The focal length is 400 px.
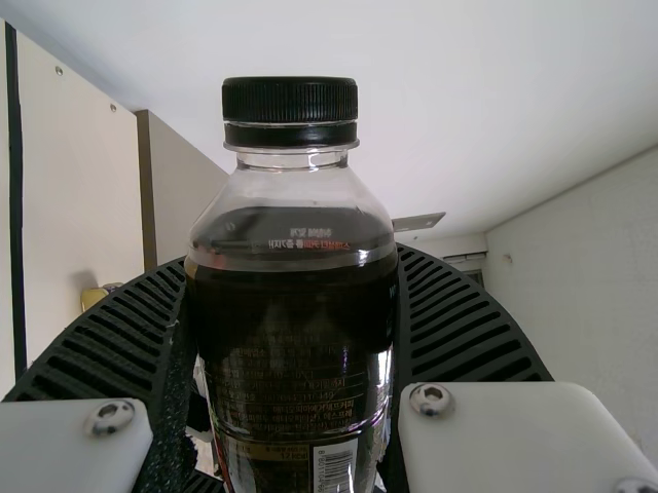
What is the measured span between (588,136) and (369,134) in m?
0.778

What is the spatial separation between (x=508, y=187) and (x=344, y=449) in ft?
5.756

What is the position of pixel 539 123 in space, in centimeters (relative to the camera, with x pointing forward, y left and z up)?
(114.0, -60.2, 33.3)

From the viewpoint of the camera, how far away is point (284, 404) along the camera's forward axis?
0.335ft

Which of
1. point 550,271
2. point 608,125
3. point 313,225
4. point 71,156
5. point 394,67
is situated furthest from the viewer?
point 550,271

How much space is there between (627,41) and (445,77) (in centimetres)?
38.0

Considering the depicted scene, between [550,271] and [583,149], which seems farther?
[550,271]

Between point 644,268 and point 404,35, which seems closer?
point 404,35

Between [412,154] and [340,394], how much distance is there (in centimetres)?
116.6

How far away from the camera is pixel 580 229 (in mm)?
1949

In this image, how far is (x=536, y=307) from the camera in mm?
2299

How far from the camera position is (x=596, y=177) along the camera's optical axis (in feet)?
5.919

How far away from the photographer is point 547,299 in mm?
2195

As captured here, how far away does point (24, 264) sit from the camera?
0.524 m

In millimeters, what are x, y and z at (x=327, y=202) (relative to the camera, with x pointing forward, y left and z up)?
(102, 0, 9)

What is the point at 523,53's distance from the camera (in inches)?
31.95

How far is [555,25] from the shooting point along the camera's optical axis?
740 mm

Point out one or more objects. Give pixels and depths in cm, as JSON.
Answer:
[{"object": "pale wall", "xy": [600, 231], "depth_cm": 182.8}]
